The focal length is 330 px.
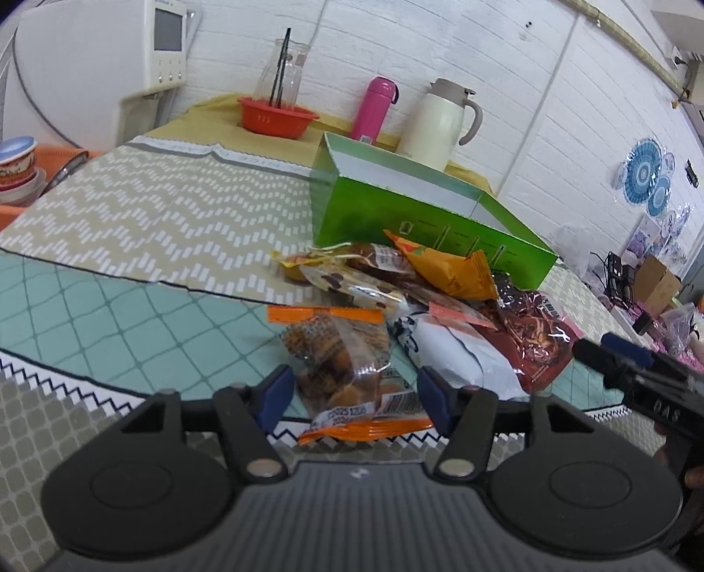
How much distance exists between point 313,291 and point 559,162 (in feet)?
3.442

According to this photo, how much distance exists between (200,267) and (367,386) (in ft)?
0.492

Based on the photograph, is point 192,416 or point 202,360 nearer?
point 192,416

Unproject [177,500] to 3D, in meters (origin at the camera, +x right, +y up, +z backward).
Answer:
(-0.034, -0.038, -0.044)

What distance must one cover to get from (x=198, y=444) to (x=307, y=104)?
31.31 inches

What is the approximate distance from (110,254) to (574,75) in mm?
1196

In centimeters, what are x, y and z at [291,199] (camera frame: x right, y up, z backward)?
(-8.1, 10.5, -35.8)

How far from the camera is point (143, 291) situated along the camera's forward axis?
0.562 ft

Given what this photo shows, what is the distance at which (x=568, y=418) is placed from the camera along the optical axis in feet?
0.247

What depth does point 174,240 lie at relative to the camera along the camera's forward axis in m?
0.222

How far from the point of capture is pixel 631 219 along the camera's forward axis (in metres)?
1.092

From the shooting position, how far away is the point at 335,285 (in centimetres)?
21.6

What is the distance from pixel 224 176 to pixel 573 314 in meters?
0.511

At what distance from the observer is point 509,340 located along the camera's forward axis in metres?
0.253

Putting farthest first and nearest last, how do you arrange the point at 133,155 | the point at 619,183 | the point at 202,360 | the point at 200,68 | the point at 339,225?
the point at 619,183 → the point at 200,68 → the point at 133,155 → the point at 339,225 → the point at 202,360

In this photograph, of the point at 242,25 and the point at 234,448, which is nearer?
the point at 234,448

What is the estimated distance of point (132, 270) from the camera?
17.9cm

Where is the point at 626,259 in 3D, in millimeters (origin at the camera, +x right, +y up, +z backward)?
(1299, 163, -1226)

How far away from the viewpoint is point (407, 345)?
210 millimetres

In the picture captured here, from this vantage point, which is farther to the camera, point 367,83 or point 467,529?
point 367,83

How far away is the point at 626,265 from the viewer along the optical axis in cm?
106.3

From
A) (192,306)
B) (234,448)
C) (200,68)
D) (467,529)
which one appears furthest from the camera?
(200,68)

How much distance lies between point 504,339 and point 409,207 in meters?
0.139
